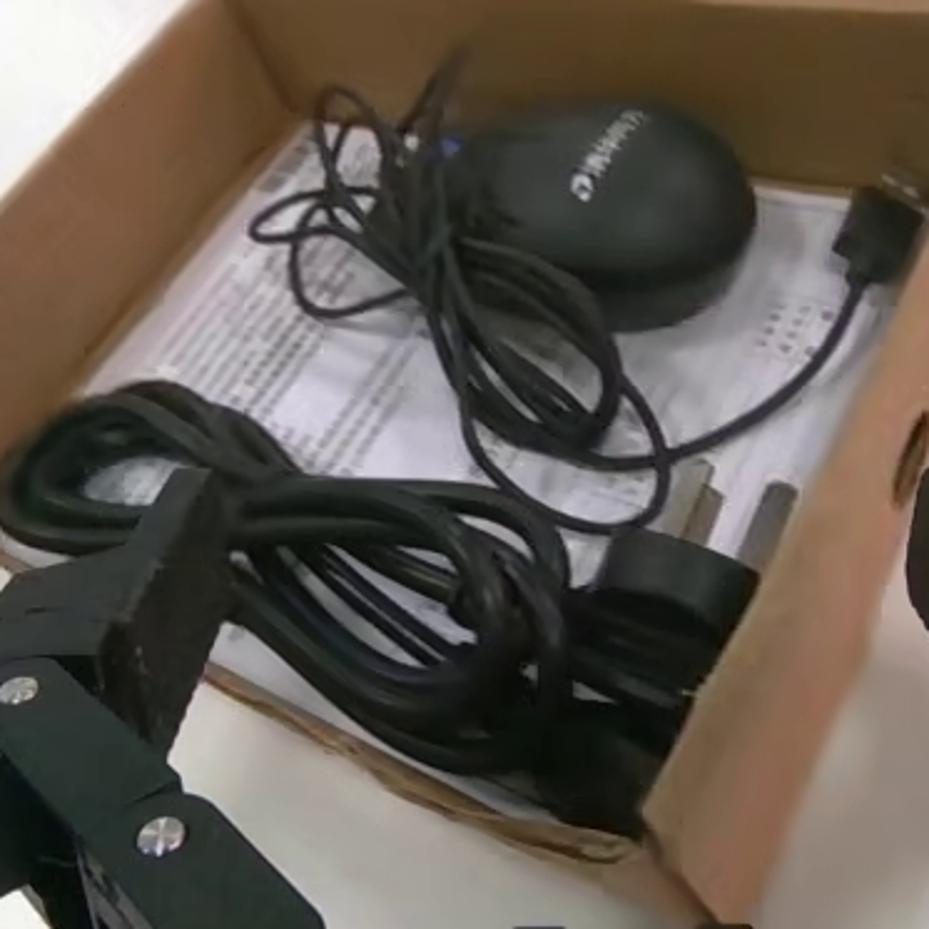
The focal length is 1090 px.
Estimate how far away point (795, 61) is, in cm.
24.3
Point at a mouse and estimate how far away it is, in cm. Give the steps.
Location: (616, 188)
Endpoints: (508, 118), (730, 278)
Size in pixels = √((730 - 508)² + (278 - 118)²) = 274 px
Physical size ≈ 6.6 cm
Distance = focal length · physical size / size in pixels = 1090 · 6.6 / 274 = 26.3 cm
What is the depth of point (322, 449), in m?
0.27
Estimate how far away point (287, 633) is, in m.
0.21
